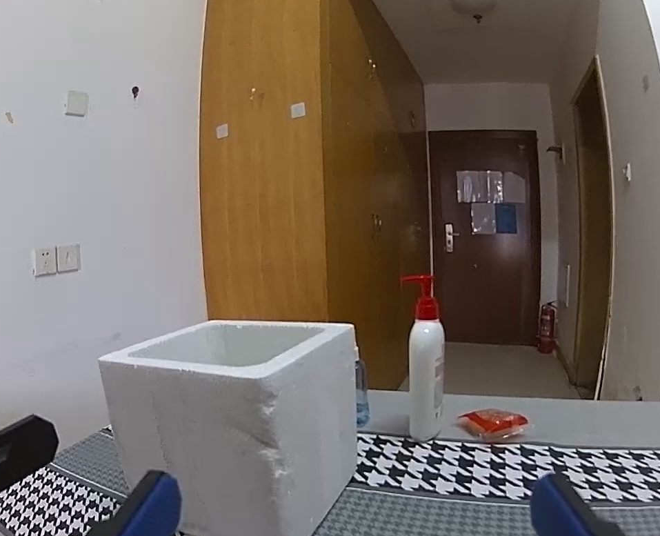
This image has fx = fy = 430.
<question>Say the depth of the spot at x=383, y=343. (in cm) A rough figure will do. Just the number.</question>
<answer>233</answer>
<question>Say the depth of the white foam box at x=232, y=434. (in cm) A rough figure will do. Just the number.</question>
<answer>26</answer>
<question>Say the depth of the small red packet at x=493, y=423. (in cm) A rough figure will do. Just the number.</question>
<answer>45</answer>
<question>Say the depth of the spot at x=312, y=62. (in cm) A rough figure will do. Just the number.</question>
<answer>156</answer>
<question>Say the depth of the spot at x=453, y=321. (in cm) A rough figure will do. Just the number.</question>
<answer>385</answer>
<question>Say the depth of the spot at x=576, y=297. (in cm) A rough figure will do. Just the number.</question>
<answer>258</answer>
